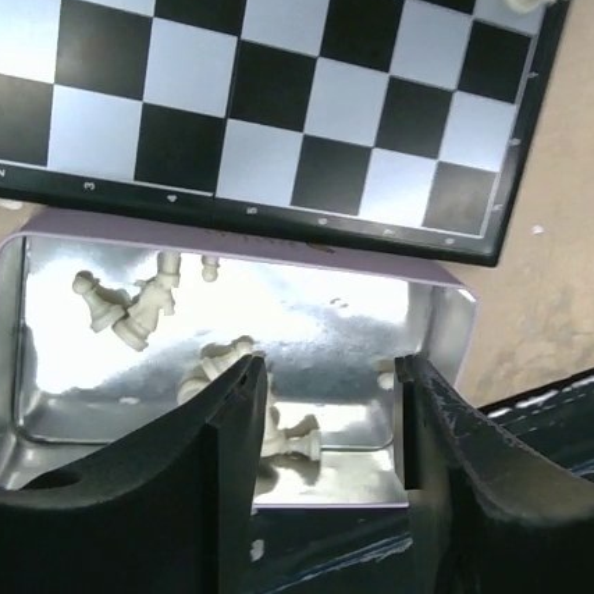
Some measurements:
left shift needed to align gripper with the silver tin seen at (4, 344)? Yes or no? Yes.
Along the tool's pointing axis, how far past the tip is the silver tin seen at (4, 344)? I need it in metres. 0.054 metres.
